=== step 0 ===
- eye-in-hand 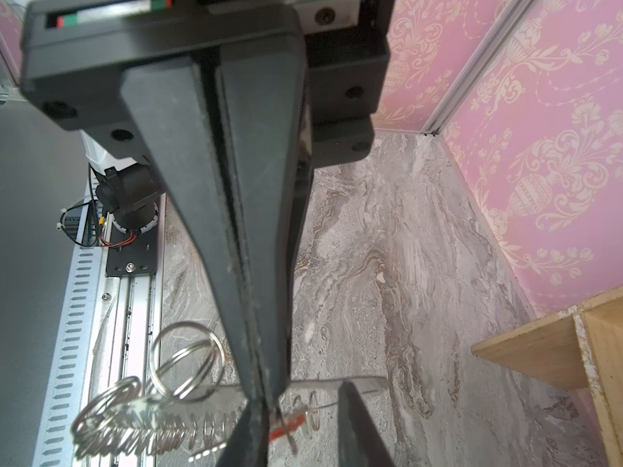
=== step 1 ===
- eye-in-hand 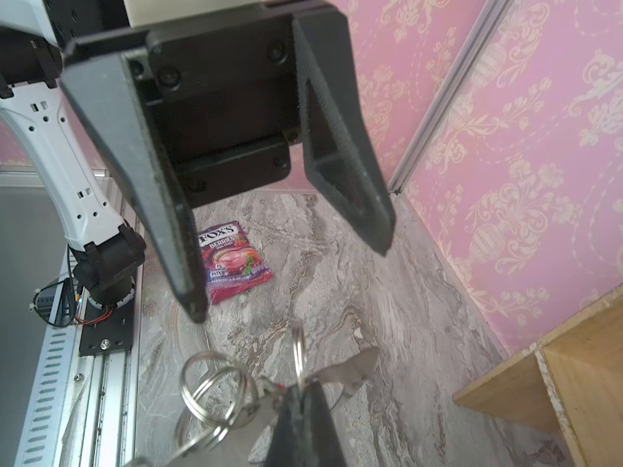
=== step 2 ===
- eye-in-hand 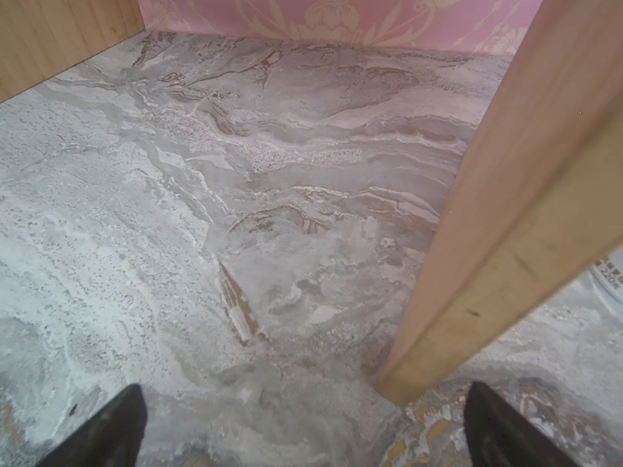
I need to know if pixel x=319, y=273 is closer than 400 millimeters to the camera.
yes
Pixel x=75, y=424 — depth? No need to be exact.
That's 149 millimeters.
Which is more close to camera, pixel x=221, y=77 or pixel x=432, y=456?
pixel x=432, y=456
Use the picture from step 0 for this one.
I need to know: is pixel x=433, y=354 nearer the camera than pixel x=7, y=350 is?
no
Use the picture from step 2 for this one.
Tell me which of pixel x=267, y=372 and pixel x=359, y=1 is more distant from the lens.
That's pixel x=359, y=1.
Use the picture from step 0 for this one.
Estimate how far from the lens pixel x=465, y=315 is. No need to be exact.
The depth is 645 millimeters.
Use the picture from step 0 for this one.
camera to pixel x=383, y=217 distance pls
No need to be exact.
Maybe 711 millimeters.
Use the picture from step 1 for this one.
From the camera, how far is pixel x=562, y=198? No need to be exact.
Around 632 millimeters.
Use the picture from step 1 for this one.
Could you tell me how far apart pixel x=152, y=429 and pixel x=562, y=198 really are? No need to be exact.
approx 789 millimeters
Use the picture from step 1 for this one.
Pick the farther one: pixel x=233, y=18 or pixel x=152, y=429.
pixel x=152, y=429
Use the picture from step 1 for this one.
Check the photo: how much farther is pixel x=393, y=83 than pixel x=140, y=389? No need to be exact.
Something like 309 millimeters.
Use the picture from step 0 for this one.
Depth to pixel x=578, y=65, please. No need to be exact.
About 615 millimeters.
